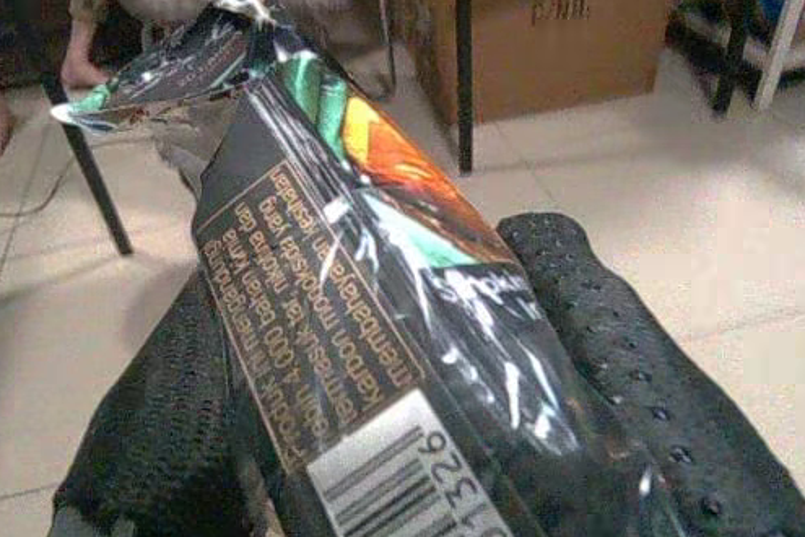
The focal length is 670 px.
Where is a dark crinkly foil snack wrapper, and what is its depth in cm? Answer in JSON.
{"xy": [433, 446], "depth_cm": 5.8}
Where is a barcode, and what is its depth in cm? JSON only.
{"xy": [418, 528], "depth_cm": 5.7}
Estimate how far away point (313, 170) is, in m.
0.066
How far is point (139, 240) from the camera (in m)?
1.256
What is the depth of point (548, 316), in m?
0.067
